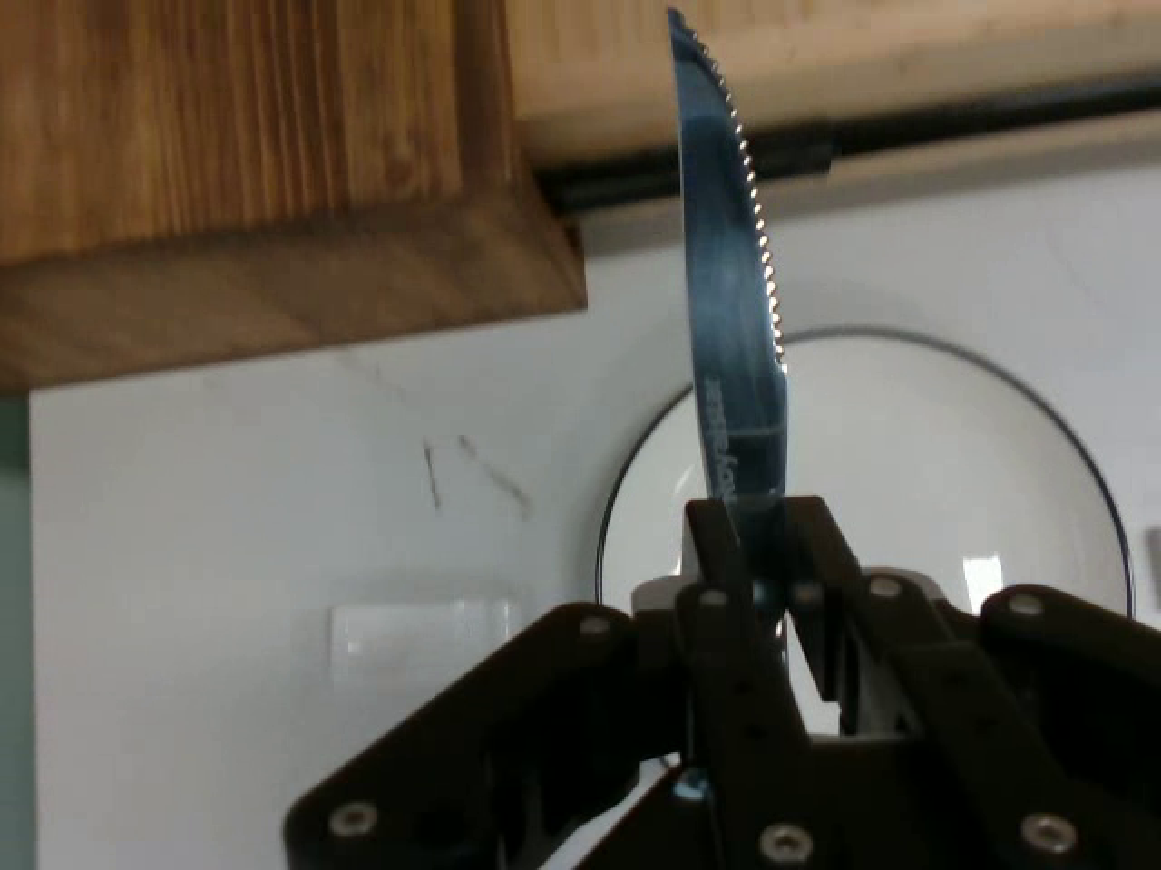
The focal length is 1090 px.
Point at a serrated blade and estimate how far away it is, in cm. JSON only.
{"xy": [733, 309], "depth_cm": 19.2}
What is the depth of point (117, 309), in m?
0.39
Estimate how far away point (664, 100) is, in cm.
34.6
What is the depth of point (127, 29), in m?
0.35
